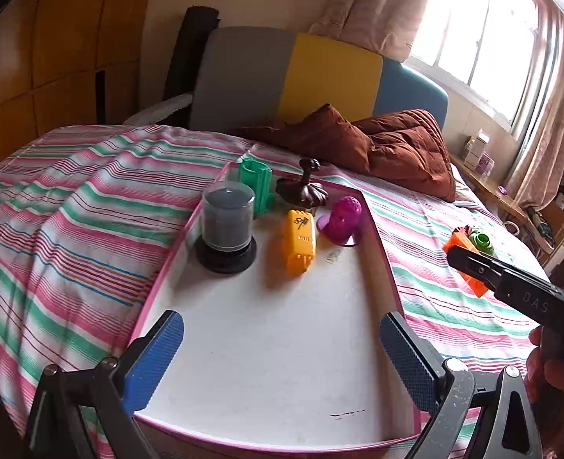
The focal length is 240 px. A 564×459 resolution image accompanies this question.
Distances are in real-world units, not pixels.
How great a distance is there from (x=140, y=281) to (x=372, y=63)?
3.559ft

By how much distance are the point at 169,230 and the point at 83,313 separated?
4.99 inches

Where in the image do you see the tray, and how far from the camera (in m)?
[390, 281], 0.200 m

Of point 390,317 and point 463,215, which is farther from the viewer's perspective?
point 463,215

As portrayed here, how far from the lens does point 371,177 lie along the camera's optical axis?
18.05 inches

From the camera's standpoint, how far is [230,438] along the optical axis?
0.337 feet

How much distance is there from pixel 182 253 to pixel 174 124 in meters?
0.962

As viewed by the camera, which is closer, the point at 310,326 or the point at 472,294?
the point at 310,326

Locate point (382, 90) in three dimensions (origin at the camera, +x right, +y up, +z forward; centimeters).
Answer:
(42.1, 59.1, 82.0)

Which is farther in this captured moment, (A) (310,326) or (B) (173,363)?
(A) (310,326)

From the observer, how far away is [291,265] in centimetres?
21.6

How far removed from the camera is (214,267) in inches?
7.92

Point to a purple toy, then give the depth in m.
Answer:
[341,219], 0.263 m

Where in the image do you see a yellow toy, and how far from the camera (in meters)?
(300, 238), 0.215 meters

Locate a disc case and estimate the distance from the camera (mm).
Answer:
(226, 231), 186 mm

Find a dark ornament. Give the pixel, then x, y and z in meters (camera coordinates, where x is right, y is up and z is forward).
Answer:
[302, 191], at (0.024, 0.043, 0.271)

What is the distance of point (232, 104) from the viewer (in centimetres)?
88.8

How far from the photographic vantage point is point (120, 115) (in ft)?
3.214

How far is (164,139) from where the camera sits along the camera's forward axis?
40.8 centimetres

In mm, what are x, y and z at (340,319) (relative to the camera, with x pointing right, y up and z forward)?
(50, -76, 189)

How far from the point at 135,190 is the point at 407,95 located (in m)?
1.059

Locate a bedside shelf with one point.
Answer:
[497, 195]

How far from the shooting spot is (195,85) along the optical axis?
0.852 metres
